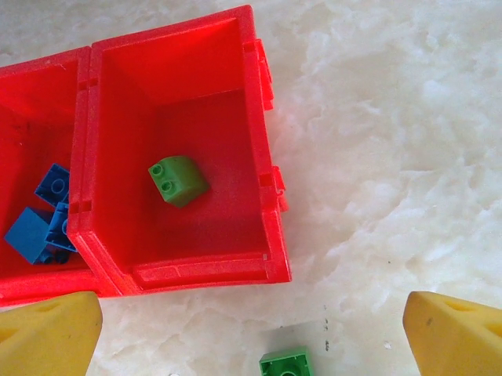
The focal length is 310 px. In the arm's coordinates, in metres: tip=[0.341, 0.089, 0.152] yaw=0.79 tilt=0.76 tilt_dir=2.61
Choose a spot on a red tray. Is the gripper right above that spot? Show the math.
Red tray: pixel (180, 270)
Where the gripper would land: (296, 290)
Error right in the picture: about -0.072 m
Error up in the picture: about 0.014 m
Picture right, in the arm's axes = (cos(yaw), sin(yaw)) = (cos(0.79), sin(0.79)) = (0.704, 0.710)
Picture up, in the arm's axes = (-sin(yaw), cos(yaw)) = (-0.710, 0.704)
Move = error right * picture right + error up * picture up = -0.072 * (0.704, 0.710) + 0.014 * (-0.710, 0.704) = (-0.061, -0.041) m
Target = tip + move = (0.341, 0.089) + (-0.061, -0.041) = (0.280, 0.048) m
Length of the move = sqrt((-0.061)^2 + (-0.041)^2) = 0.073 m
Lined up (within 0.02 m)? 0.073 >= 0.02, so no
